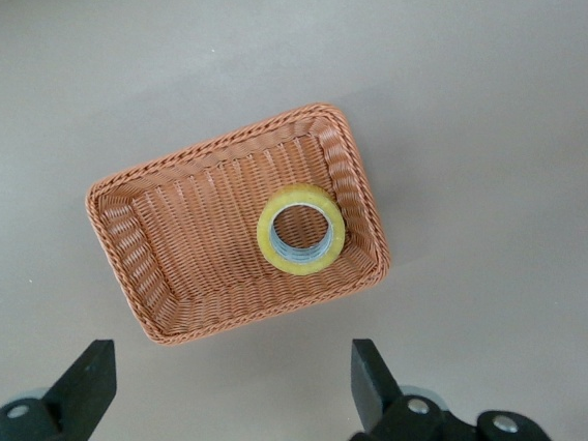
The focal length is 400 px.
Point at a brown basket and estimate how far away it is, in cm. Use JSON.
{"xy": [175, 217], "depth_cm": 57.1}
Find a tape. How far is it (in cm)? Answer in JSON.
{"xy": [292, 260], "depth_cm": 52.6}
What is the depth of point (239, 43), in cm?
52.2
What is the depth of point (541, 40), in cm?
50.5
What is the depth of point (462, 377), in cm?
60.6
